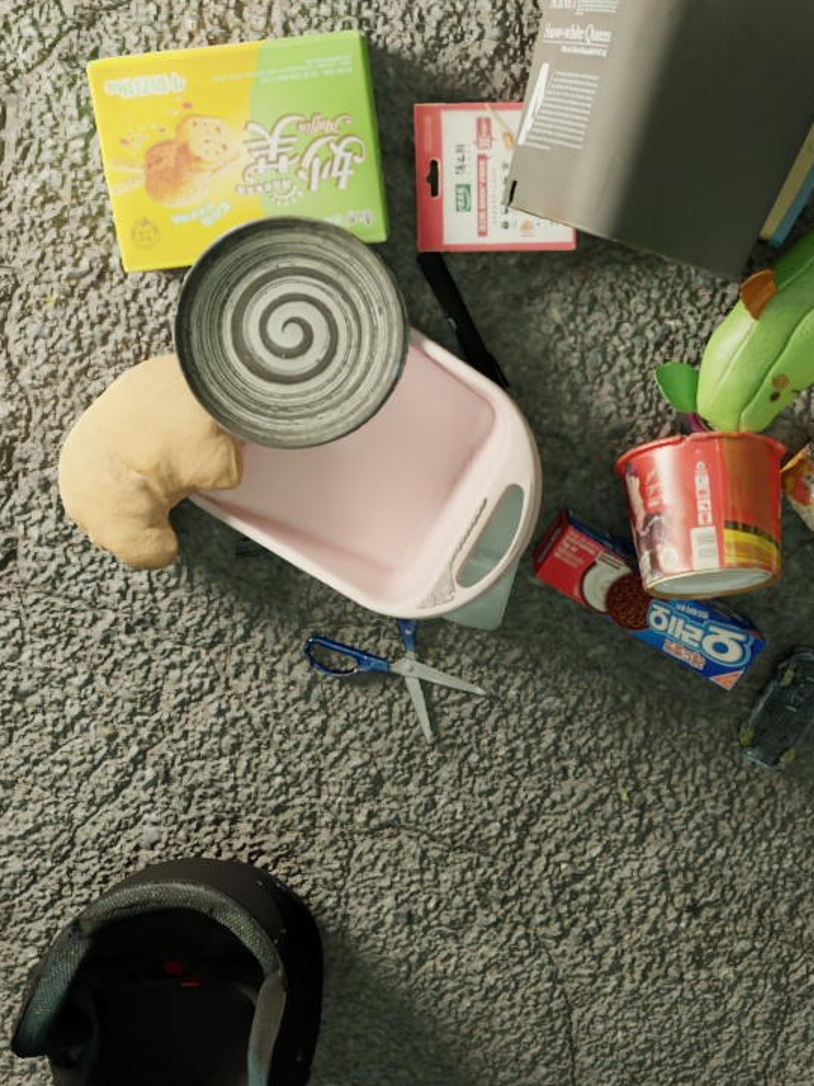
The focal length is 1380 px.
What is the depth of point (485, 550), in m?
1.180
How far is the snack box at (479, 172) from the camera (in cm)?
109.3
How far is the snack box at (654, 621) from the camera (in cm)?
119.1
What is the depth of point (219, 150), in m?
1.031
